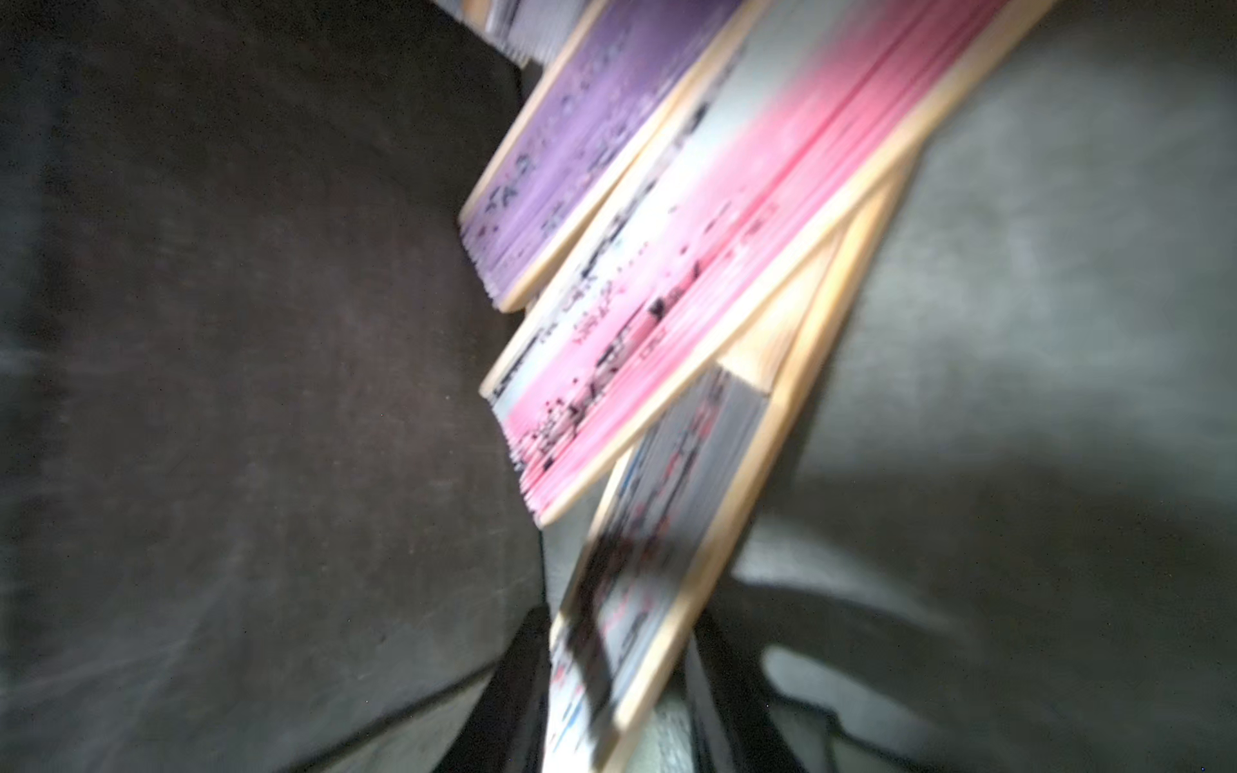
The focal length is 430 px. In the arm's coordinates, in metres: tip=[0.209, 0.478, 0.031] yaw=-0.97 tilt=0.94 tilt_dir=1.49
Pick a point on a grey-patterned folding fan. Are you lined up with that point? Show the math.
Grey-patterned folding fan: pixel (661, 555)
Where the gripper would land if it went straight down: (617, 630)
Gap right in the picture ~ 0.012 m
Gap up in the picture ~ 0.018 m
Picture right, in the arm's axes = (cos(yaw), sin(yaw)) = (cos(-0.97), sin(-0.97)) = (0.565, -0.825)
Picture up, in the arm's axes = (-sin(yaw), cos(yaw)) = (0.825, 0.565)
Move = gap right * picture right + gap up * picture up = 0.012 * (0.565, -0.825) + 0.018 * (0.825, 0.565) = (0.022, 0.000) m
Goal = tip + move = (0.209, 0.478) + (0.022, 0.000) = (0.231, 0.478) m
Distance to move = sqrt(0.022**2 + 0.000**2) = 0.022 m
Lined up (within 0.02 m)? 0.022 >= 0.02, so no
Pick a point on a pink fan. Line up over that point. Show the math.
Pink fan: pixel (668, 301)
Where the gripper would land if it went straight down: (617, 630)
Gap right in the picture ~ 0.023 m
Gap up in the picture ~ 0.063 m
Picture right, in the arm's axes = (cos(yaw), sin(yaw)) = (cos(-0.97), sin(-0.97)) = (0.565, -0.825)
Picture up, in the arm's axes = (-sin(yaw), cos(yaw)) = (0.825, 0.565)
Move = gap right * picture right + gap up * picture up = 0.023 * (0.565, -0.825) + 0.063 * (0.825, 0.565) = (0.065, 0.017) m
Goal = tip + move = (0.209, 0.478) + (0.065, 0.017) = (0.274, 0.495) m
Distance to move = sqrt(0.065**2 + 0.017**2) = 0.067 m
Lined up to begin with (within 0.02 m)? 0.067 >= 0.02, so no
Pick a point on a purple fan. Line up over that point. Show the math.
Purple fan: pixel (575, 152)
Where the gripper would land if it went straight down: (617, 630)
Gap right in the picture ~ 0.001 m
Gap up in the picture ~ 0.095 m
Picture right, in the arm's axes = (cos(yaw), sin(yaw)) = (cos(-0.97), sin(-0.97)) = (0.565, -0.825)
Picture up, in the arm's axes = (-sin(yaw), cos(yaw)) = (0.825, 0.565)
Move = gap right * picture right + gap up * picture up = 0.001 * (0.565, -0.825) + 0.095 * (0.825, 0.565) = (0.079, 0.053) m
Goal = tip + move = (0.209, 0.478) + (0.079, 0.053) = (0.288, 0.531) m
Distance to move = sqrt(0.079**2 + 0.053**2) = 0.095 m
Lined up to begin with (within 0.02 m)? 0.095 >= 0.02, so no
